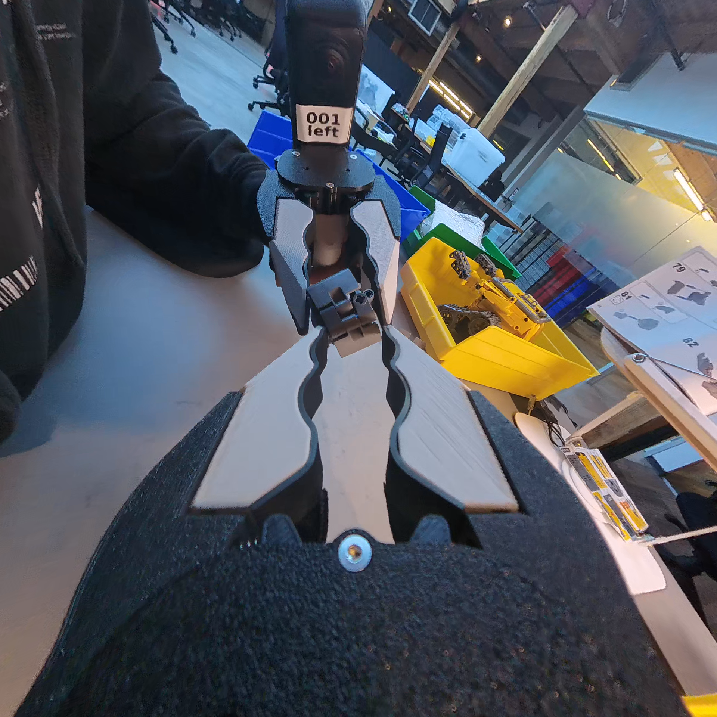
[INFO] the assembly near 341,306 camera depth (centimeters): 14.8
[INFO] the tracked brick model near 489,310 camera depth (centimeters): 46.2
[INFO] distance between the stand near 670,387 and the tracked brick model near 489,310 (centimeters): 22.0
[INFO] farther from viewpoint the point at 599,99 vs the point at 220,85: point at 599,99
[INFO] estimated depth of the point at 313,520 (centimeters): 20.2
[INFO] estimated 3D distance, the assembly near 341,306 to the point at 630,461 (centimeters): 364.1
